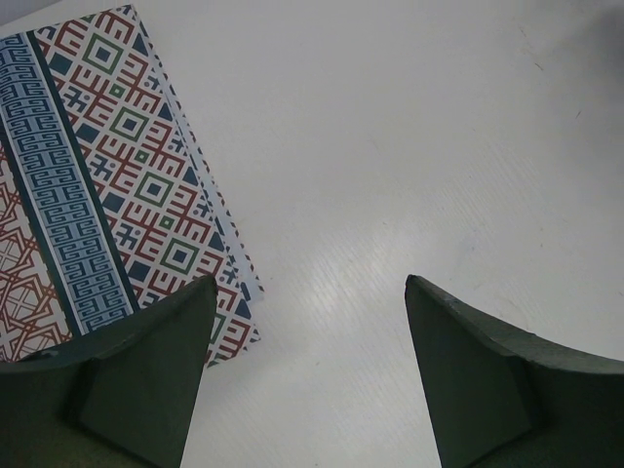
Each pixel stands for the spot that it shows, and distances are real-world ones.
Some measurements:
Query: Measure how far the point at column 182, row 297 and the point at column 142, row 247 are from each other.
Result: approximately 22.5 centimetres
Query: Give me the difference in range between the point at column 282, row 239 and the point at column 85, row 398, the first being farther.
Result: approximately 27.6 centimetres
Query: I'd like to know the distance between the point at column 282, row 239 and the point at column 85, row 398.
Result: approximately 27.7 centimetres
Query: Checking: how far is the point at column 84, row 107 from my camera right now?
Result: approximately 31.8 centimetres
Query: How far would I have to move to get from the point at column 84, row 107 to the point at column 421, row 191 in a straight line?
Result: approximately 30.9 centimetres
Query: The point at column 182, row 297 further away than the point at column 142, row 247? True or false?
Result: false
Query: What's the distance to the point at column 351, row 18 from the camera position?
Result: approximately 38.7 centimetres
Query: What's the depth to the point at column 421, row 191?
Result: approximately 37.2 centimetres
